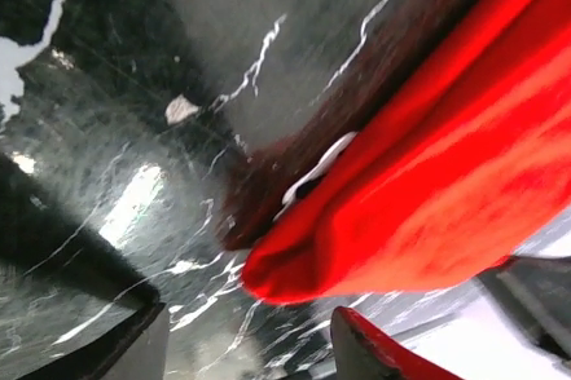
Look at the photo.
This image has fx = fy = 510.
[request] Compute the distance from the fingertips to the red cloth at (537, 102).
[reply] 10.2cm
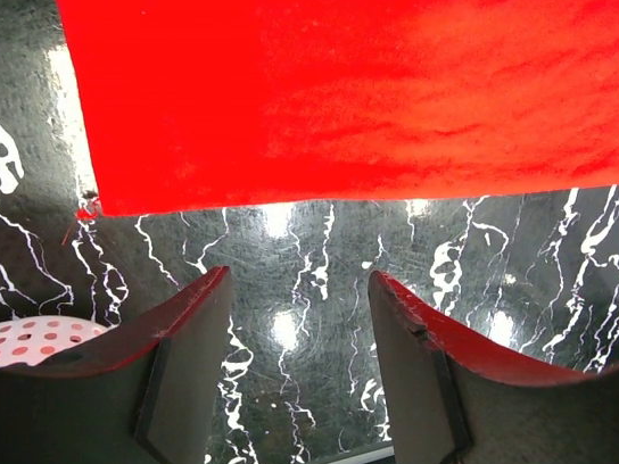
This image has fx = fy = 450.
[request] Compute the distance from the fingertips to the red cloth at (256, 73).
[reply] 11.2cm
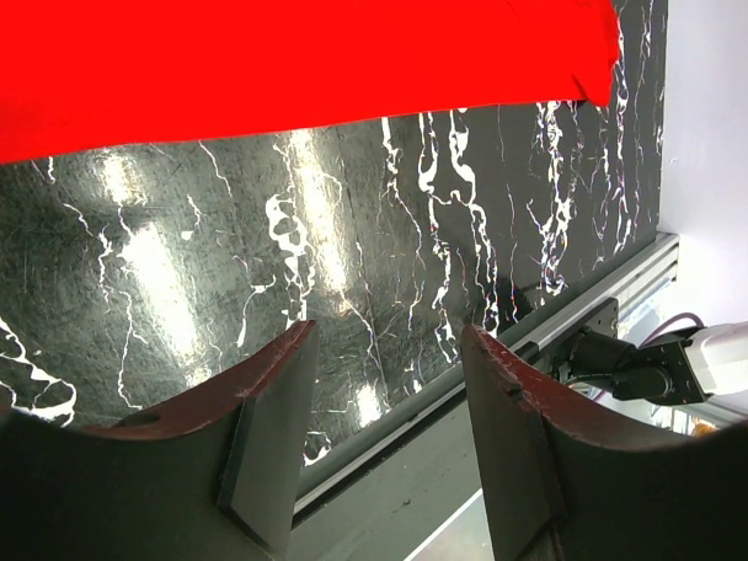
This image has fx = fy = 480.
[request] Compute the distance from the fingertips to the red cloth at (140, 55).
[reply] 19.7cm
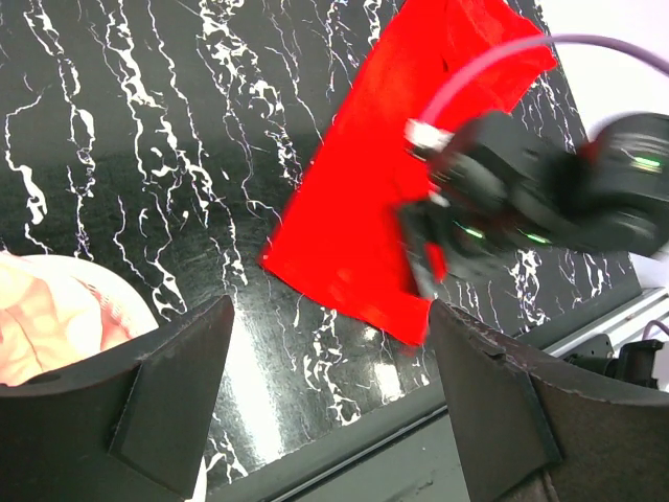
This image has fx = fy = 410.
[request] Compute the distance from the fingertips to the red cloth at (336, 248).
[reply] 31.3cm
